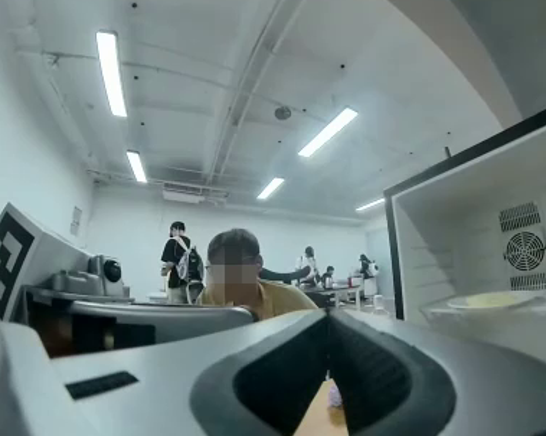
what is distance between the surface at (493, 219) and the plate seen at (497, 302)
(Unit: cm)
Around 22.5 cm, point to point.
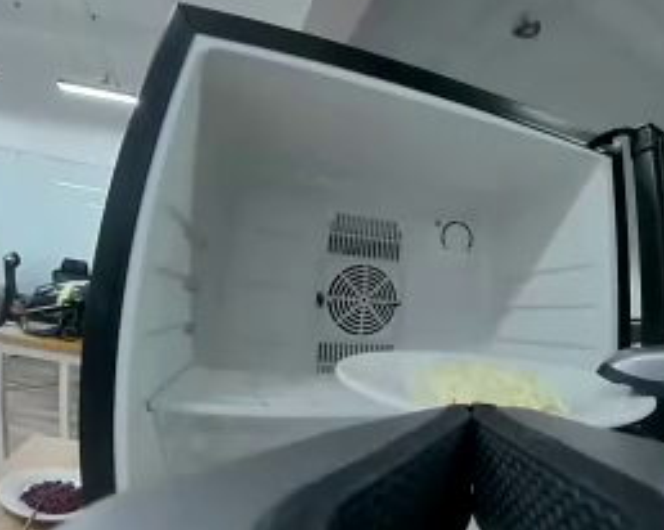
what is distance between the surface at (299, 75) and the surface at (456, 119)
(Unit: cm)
Around 12.5 cm, point to point.
